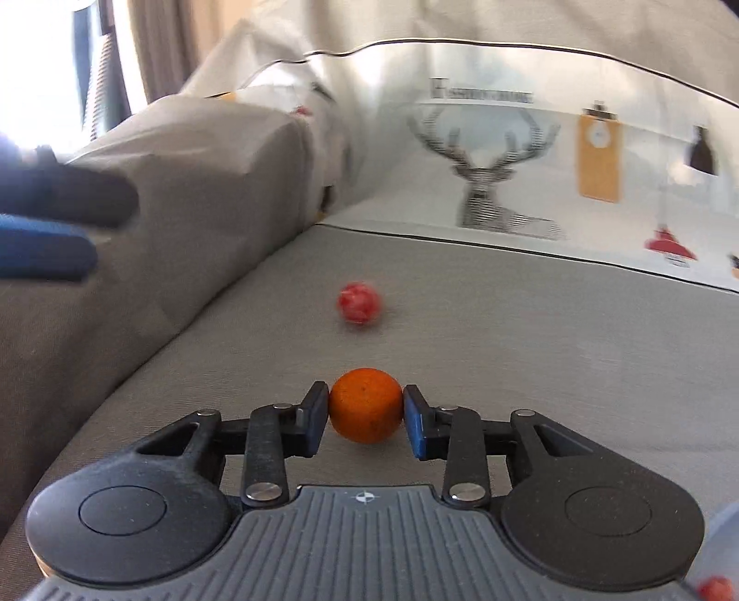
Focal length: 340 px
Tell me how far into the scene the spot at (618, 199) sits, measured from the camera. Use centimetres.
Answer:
Depth: 33.2 cm.
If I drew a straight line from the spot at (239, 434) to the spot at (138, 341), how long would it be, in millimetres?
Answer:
Approximately 157 mm.
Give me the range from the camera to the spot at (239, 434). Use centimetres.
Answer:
It's roughly 8.7 cm from the lens.
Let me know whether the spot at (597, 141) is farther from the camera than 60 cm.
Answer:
no
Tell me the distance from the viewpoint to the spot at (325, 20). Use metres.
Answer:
Looks like 0.361 m.
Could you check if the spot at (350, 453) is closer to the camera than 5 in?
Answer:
no
